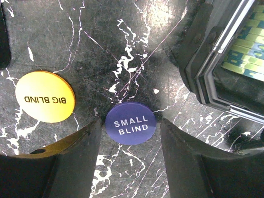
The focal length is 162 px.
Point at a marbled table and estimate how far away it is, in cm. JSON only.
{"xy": [123, 49], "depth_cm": 12.2}
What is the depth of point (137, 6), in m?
0.109
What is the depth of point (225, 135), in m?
0.165
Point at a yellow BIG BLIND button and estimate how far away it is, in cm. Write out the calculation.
Position in the image: (45, 96)
Edges: (16, 85), (74, 107)
Apparent size = √((74 - 16)² + (107 - 85)²) = 62 px
Real size ≈ 4.8 cm
Distance = focal length · real size / apparent size = 162 · 4.8 / 62 = 12.5 cm
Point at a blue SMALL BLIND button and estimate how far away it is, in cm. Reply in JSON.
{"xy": [130, 124], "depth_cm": 14.6}
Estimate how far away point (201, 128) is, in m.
0.160
